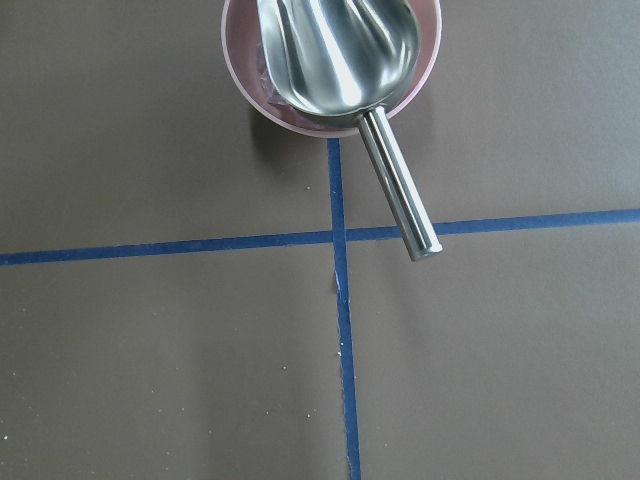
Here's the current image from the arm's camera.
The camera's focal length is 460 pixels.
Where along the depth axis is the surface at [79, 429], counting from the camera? 388 millimetres
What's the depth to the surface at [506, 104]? 371 millimetres
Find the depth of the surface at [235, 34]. 331 millimetres
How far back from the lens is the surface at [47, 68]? 402 millimetres
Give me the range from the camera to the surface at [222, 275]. 384 millimetres
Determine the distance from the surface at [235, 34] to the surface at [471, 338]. 291 millimetres
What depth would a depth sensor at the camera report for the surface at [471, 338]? 367 millimetres
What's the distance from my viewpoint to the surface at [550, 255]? 365 millimetres
